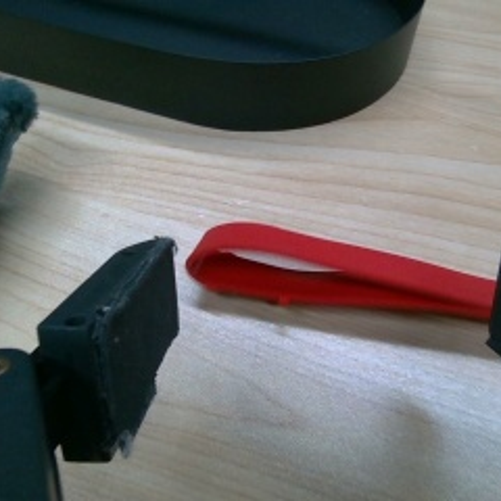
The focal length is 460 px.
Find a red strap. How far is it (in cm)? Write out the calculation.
Pixel: (376, 278)
Opposite edges: (335, 304), (347, 245)
Size in the image = √((347 - 335)² + (304 - 245)²) = 60 px
Actual size ≈ 1.8 cm
Depth = focal length × actual size / size in the image = 460 × 1.8 / 60 = 13.8 cm
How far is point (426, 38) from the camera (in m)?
0.229
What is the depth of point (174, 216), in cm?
15.3
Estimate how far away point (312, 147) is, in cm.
17.6
